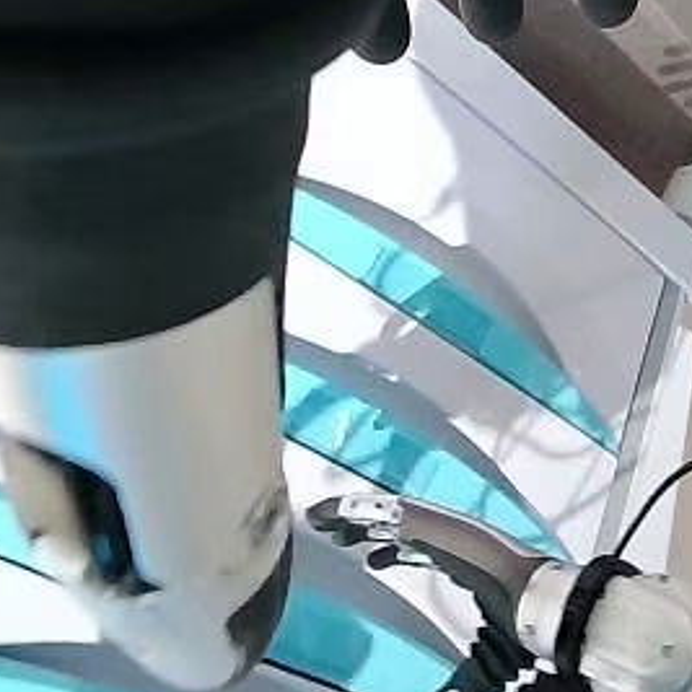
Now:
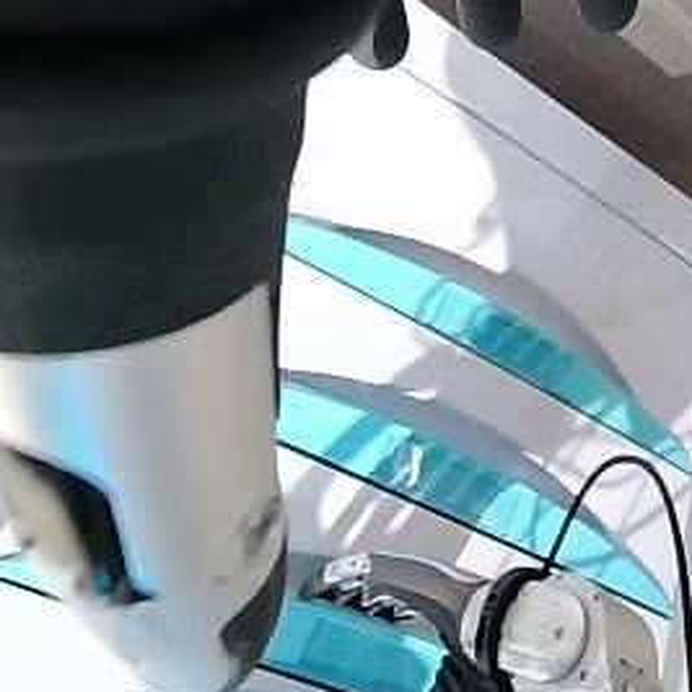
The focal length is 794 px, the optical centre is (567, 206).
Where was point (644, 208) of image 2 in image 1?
[593, 187]
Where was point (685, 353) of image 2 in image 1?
[621, 338]
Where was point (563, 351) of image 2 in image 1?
[508, 328]
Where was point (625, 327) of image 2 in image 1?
[564, 304]
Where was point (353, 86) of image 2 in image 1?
hidden
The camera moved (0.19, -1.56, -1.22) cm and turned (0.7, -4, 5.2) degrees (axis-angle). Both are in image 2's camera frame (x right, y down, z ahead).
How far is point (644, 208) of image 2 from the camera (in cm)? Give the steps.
In image 1: (593, 187)
Lens distortion: small
Without the rotation = (593, 187) rotated by (-0.7, 4, -5.2) degrees = (647, 192)
Parallax in y = 192 - 208 = -16 px
Pixels from centre = 192 - 206 = -14 px
Depth = (focal length * move down - pixels from centre * move ahead) / parallax = (794 * (-1.56) - (-14) * (-1.22)) / (-16) = (-1238.64 - 17.08) / (-16) = -1255.72 / (-16) = 78.5 cm
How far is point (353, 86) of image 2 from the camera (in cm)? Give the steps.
In image 1: hidden, so can't triangulate
Depth by eye ≈ 63.8 cm
